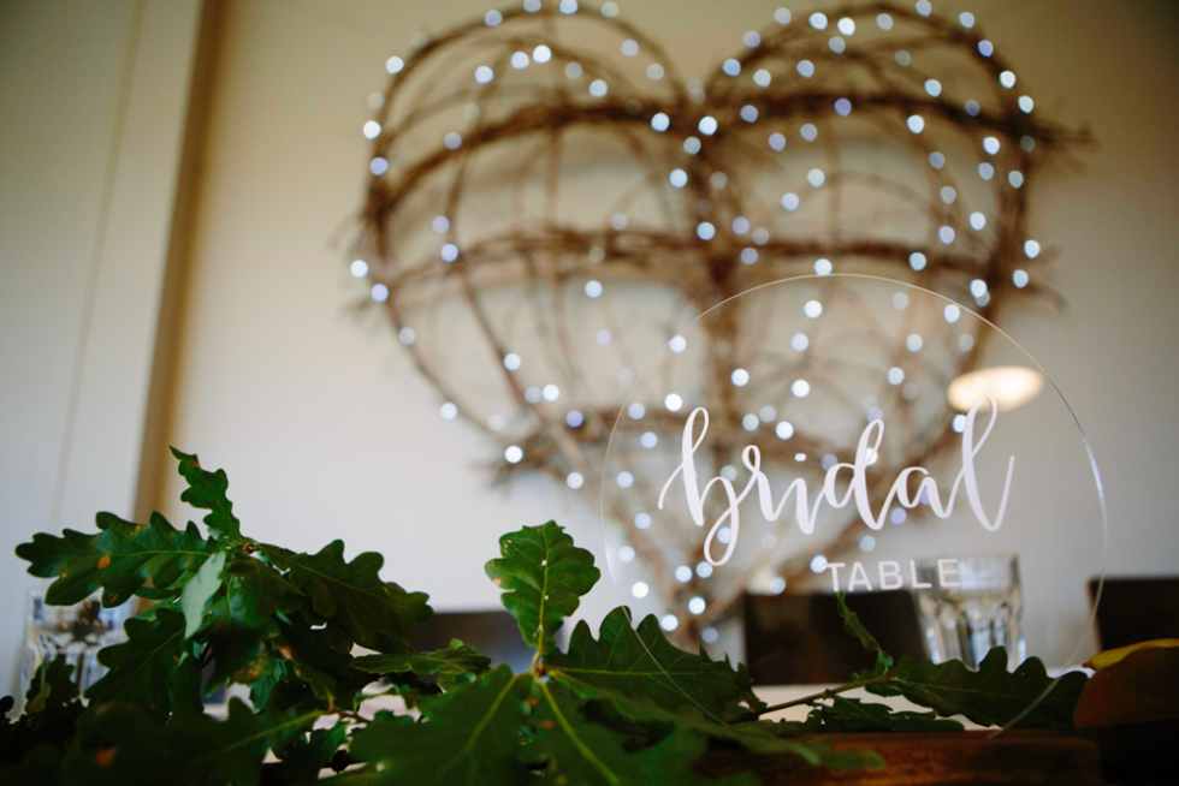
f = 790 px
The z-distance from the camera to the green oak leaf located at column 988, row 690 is 41.9 centimetres.
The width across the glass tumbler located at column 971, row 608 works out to 8.6 centimetres.
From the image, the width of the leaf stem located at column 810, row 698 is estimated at 0.4 centimetres.
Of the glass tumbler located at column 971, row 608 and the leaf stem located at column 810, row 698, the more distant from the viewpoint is the glass tumbler.
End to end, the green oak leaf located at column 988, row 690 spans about 10.9 centimetres.
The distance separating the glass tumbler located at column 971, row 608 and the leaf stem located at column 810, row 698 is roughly 22.9 centimetres.
